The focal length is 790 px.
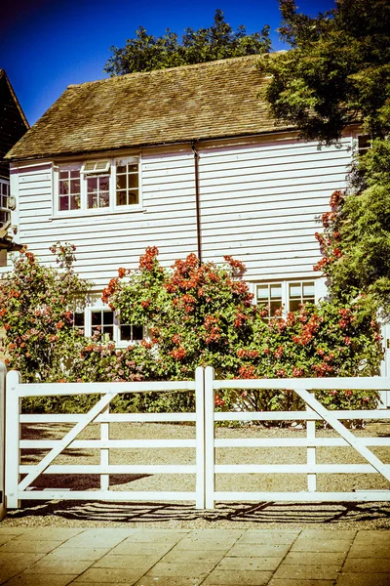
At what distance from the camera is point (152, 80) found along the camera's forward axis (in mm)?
20844

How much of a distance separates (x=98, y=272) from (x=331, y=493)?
1179 cm

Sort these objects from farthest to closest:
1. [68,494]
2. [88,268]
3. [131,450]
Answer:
[88,268], [131,450], [68,494]

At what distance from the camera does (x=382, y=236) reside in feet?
41.7

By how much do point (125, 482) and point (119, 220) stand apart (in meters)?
9.45

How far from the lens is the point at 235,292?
53.1 feet

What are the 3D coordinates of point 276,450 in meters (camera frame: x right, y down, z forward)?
(1.28, 2.48, 12.42)

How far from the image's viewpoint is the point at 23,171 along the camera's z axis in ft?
62.3

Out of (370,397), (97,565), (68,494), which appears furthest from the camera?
(370,397)

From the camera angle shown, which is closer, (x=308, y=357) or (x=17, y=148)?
(x=308, y=357)

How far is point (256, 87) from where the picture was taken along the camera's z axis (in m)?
18.8

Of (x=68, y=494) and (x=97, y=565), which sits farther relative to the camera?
(x=68, y=494)

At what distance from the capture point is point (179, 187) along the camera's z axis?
57.9ft

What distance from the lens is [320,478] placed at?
9.65m

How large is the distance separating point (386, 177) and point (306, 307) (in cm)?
338

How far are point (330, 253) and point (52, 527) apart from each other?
411 inches

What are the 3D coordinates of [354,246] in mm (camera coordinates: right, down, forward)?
(2853, -829, 14102)

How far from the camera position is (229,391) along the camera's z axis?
15.7 meters

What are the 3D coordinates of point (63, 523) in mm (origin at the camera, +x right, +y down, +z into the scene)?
(-1175, 2067, 7062)

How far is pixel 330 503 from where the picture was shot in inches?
303

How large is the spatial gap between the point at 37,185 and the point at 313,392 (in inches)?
331

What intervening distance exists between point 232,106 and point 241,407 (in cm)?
701
